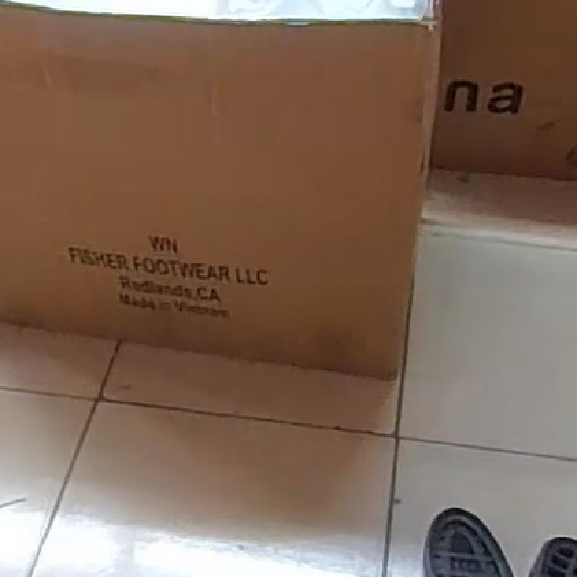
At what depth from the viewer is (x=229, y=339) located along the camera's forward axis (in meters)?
1.165

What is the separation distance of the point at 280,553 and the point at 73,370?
1.309 ft

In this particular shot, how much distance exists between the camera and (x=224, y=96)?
0.957 meters

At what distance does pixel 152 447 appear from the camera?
3.643 ft

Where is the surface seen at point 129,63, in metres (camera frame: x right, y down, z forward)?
(-0.171, -0.240, 0.953)

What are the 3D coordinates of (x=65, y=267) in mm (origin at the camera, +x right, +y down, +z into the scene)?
(-289, -24, 1129)

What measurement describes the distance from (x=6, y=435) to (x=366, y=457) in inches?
18.64

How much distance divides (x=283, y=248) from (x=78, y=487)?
15.42 inches

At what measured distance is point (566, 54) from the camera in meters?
1.402

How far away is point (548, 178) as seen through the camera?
152.7cm

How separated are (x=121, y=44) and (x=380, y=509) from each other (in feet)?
2.000

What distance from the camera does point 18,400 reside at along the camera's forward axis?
1164 millimetres

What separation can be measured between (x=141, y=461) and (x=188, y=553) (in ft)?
0.473

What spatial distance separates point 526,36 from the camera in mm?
1419

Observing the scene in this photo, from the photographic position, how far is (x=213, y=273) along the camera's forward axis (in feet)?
3.560

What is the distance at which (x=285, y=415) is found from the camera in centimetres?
113.1

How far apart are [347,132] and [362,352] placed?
29.1cm

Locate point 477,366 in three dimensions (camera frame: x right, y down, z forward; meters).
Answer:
(0.306, 0.128, 1.388)
